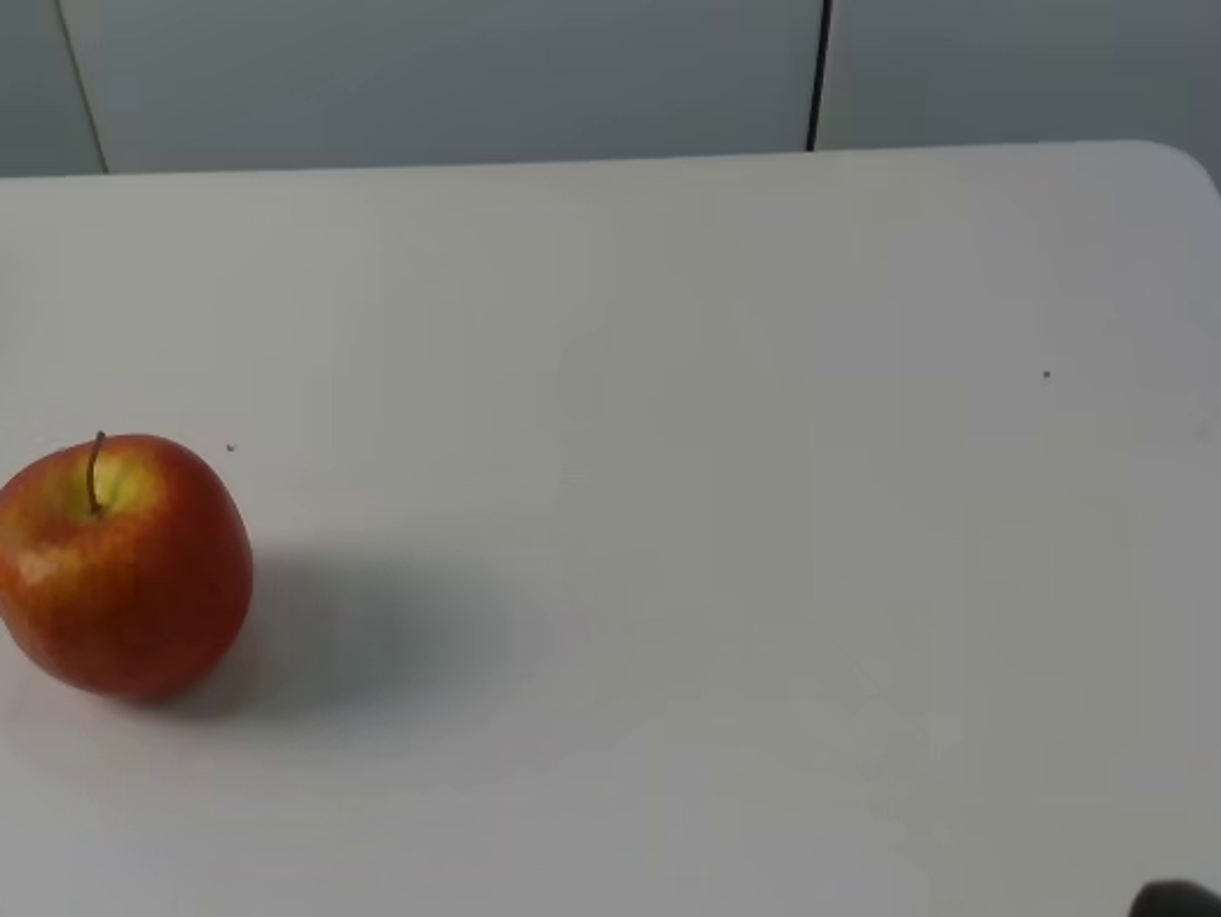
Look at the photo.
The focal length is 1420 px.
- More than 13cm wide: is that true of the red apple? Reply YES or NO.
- NO.
